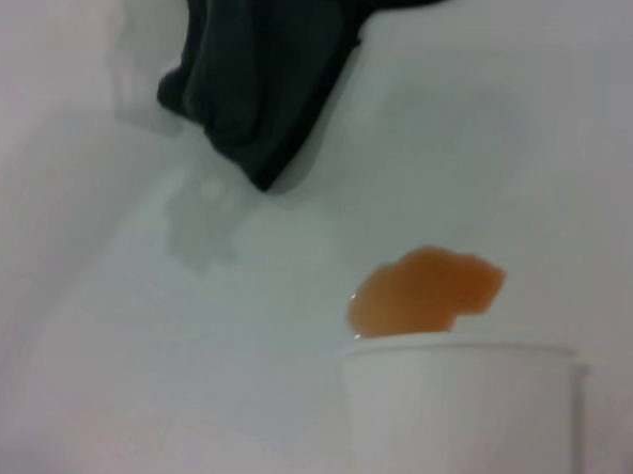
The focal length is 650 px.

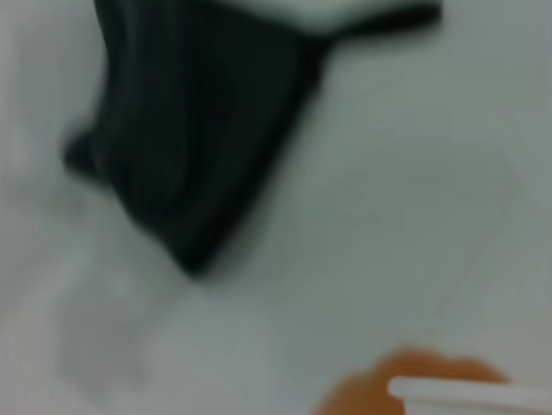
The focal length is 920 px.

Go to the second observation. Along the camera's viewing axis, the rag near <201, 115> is 0.32 metres out.
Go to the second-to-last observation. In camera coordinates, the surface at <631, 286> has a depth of 0.24 metres.
